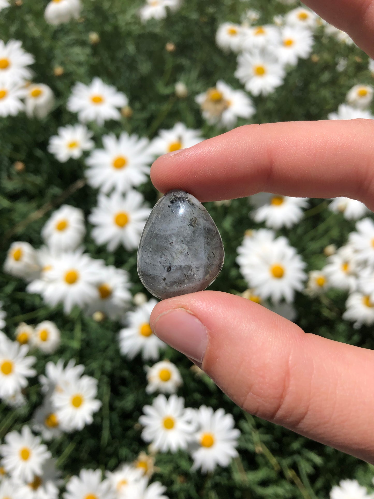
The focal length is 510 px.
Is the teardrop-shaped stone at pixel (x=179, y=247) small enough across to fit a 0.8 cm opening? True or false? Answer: False.
